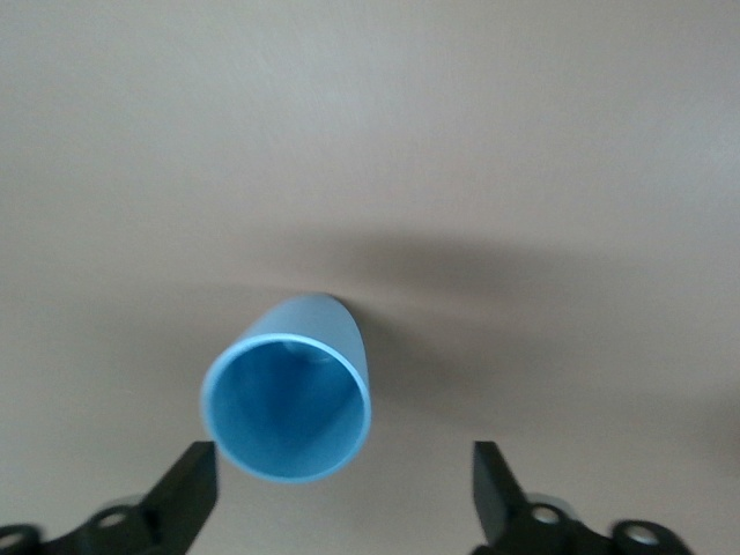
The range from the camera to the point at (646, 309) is 303 mm.
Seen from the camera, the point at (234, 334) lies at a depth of 313 mm.
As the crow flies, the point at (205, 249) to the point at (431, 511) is 268 mm.
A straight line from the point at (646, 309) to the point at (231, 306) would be 283 mm long.
